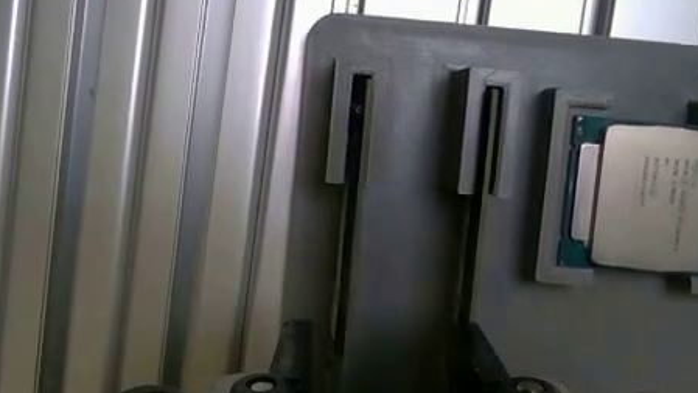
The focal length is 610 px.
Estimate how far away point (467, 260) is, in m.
0.184
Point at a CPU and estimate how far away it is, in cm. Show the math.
Pixel: (658, 193)
Endpoints: (648, 270), (659, 125)
Span in the image = √((659 - 648)² + (270 - 125)²) = 145 px
Actual span ≈ 4.3 cm
Depth = focal length · actual span / span in the image = 610 · 4.3 / 145 = 18.1 cm
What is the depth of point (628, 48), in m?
0.188
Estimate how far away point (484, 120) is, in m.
0.166
